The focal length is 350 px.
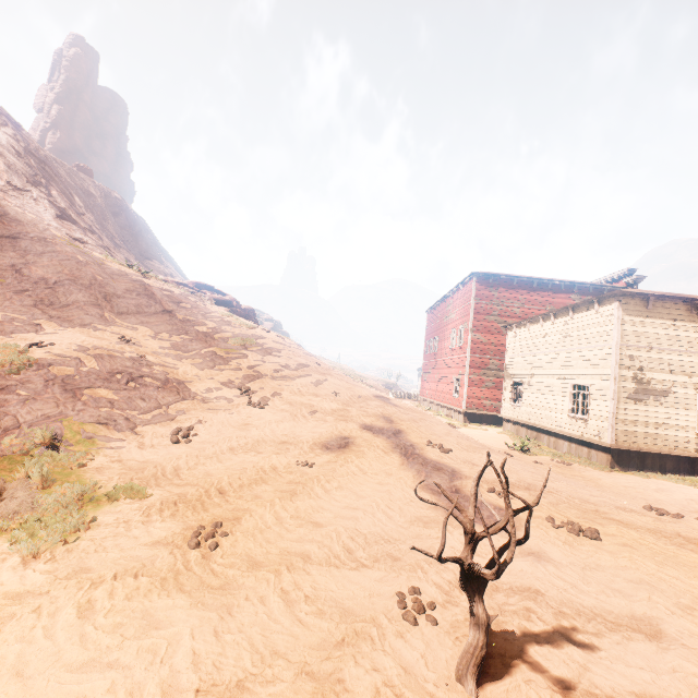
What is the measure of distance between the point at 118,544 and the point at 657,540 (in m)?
9.35

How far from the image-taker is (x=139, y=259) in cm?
5291

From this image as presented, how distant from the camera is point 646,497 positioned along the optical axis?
1021 centimetres

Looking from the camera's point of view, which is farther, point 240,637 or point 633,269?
point 633,269

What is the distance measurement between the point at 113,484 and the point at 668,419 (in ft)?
60.9

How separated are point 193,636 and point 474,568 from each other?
8.93 ft

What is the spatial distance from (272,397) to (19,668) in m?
9.14

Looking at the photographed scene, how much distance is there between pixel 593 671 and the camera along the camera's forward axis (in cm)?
339

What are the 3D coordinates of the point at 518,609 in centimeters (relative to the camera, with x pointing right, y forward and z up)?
(206, 423, -315)

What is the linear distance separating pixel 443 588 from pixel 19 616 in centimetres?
454

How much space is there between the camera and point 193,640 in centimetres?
323

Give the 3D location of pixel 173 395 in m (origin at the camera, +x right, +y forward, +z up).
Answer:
(-5.27, 10.50, -1.39)

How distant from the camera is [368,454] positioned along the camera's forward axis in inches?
362

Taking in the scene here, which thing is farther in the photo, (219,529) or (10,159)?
(10,159)

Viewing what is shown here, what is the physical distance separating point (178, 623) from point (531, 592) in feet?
14.0

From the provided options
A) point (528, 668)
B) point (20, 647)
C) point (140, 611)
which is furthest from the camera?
point (140, 611)

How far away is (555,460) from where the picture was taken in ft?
47.9

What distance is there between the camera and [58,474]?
643 cm

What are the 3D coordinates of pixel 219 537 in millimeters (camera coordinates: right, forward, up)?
(-1879, 5074, -2735)

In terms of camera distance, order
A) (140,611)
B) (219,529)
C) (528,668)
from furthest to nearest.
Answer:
(219,529) > (140,611) > (528,668)

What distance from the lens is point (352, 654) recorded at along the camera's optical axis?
10.7 ft

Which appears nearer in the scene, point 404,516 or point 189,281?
point 404,516

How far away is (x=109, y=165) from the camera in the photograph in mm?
71250
